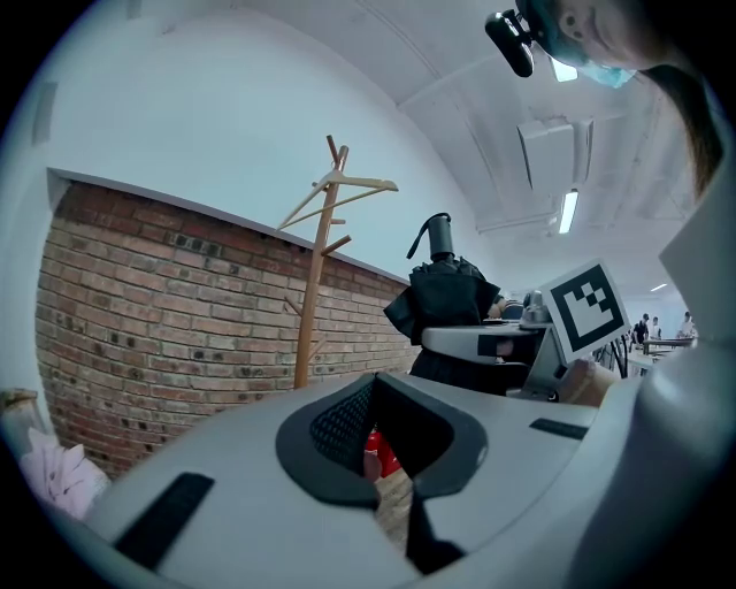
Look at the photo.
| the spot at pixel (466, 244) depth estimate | 2.2 m |
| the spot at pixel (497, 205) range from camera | 2.5 m |
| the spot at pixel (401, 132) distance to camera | 1.2 m |
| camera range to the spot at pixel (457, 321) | 0.2 m |
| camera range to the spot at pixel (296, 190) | 0.6 m |
